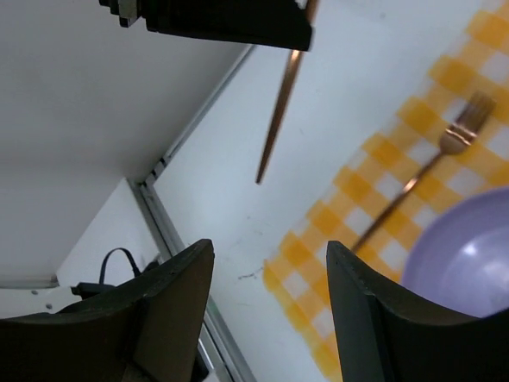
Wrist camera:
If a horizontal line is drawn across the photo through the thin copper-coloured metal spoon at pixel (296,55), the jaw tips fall below it.
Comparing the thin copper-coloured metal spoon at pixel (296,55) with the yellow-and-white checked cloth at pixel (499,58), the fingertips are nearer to the thin copper-coloured metal spoon.
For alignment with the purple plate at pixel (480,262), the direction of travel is right.
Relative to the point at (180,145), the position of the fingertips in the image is lower.
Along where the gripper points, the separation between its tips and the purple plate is 7 cm.
